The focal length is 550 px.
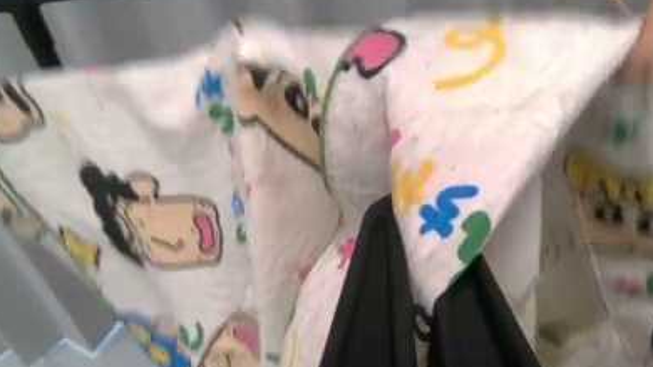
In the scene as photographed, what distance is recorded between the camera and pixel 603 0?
3.810ft

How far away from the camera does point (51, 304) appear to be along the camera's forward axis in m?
1.556

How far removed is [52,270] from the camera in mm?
1481

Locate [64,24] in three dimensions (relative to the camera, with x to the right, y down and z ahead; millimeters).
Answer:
(-516, -313, 1143)

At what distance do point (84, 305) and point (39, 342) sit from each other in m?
0.184

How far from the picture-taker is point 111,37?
3.826 ft

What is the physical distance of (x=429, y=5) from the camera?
1151 millimetres

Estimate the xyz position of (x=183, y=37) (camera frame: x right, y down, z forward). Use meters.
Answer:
(-0.291, -0.297, 1.173)

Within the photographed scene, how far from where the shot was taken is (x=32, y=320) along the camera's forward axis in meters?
1.575

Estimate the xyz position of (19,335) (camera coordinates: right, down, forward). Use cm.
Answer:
(-87.1, 43.8, 157.3)

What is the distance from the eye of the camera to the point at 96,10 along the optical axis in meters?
1.127

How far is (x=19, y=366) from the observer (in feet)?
5.260

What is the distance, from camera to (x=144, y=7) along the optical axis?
1138mm
